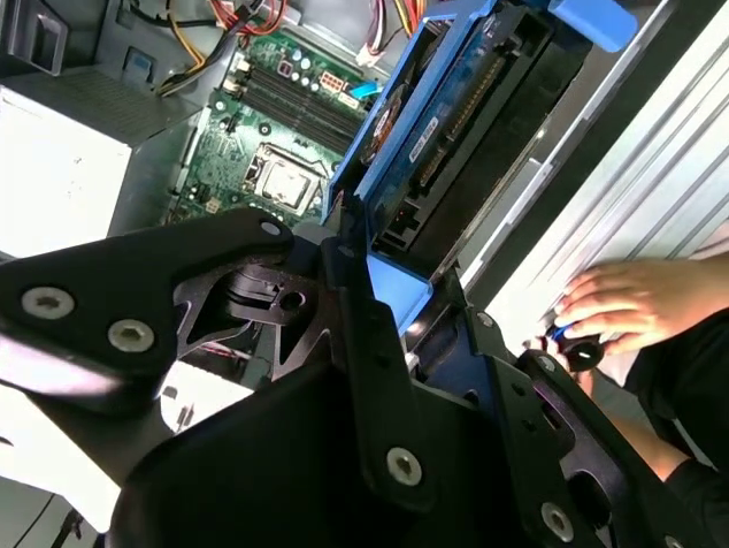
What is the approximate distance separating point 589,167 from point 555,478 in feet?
0.817

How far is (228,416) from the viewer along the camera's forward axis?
0.068 metres

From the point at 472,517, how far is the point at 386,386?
2.4 cm

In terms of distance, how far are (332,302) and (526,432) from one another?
0.149ft

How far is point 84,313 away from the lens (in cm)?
6.5

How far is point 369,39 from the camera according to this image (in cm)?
38.4

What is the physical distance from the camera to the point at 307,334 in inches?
4.17

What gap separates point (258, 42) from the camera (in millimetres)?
381

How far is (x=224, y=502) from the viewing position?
57 mm

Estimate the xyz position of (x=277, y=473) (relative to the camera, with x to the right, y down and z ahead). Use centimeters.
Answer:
(-1.2, 2.8, 6.3)

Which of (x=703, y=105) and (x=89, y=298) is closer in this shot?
(x=89, y=298)

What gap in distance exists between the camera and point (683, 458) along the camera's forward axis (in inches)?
27.34

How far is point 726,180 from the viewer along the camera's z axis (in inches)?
18.15

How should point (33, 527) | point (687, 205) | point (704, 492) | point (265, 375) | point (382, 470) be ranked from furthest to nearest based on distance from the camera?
point (33, 527) > point (704, 492) > point (687, 205) > point (265, 375) > point (382, 470)

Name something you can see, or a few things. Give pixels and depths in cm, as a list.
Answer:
- disk [455,124]: 12.3 cm

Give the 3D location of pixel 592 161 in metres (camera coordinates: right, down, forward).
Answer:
(0.140, -0.069, 0.277)

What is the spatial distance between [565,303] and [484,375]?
46.0 cm

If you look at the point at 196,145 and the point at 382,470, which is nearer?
the point at 382,470
